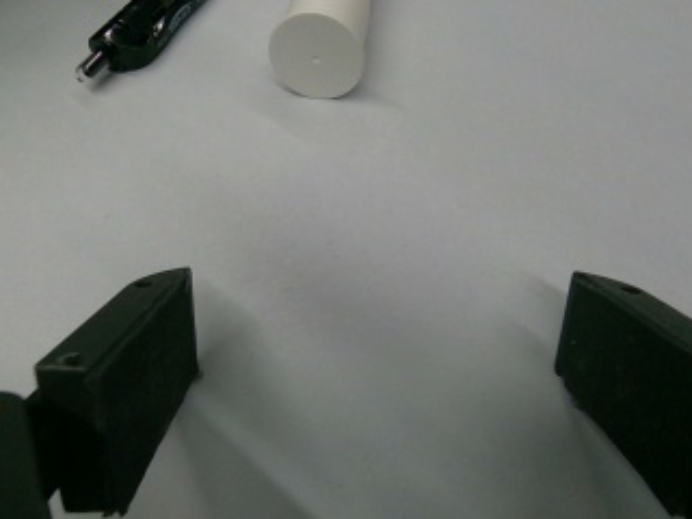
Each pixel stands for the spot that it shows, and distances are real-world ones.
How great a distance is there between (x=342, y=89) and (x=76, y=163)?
0.074 m

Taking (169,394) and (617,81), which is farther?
(617,81)

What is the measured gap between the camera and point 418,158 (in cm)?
12.9

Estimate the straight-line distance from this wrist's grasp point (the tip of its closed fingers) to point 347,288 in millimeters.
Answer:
14

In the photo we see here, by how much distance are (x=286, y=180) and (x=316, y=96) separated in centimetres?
3.1

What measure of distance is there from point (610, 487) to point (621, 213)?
0.070 meters

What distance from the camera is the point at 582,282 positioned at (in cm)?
8.4

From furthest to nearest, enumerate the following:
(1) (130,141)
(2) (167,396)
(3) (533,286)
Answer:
(1) (130,141)
(3) (533,286)
(2) (167,396)

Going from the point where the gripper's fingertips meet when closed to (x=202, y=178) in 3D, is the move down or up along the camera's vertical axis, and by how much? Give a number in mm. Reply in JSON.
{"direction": "up", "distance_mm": 30}

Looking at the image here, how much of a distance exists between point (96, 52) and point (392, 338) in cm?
12.2

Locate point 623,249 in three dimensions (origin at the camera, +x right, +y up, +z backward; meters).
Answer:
(0.066, 0.002, -0.113)

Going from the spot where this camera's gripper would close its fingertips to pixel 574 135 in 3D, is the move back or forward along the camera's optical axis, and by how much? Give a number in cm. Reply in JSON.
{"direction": "forward", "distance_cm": 2.2}

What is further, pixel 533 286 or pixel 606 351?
pixel 533 286

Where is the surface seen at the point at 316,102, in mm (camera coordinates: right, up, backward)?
(-9, 46, -139)

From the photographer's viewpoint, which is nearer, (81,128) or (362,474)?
(362,474)

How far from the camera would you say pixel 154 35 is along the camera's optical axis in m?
0.144

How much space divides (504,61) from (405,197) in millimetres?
64

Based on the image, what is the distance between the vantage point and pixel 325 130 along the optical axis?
0.437 feet

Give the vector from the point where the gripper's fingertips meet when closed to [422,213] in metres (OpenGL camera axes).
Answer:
(0.014, 0.020, -0.006)

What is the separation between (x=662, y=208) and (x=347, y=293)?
8.7 cm

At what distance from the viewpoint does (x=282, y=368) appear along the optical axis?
0.091 m

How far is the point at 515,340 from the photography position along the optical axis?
0.311 ft

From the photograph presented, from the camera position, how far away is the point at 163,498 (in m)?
0.082

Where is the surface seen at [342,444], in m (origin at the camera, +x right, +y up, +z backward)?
(-0.001, -0.036, -0.092)

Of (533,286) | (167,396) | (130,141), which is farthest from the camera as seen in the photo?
(130,141)

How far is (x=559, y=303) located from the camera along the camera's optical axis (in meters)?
0.099

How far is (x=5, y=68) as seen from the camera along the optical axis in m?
0.144
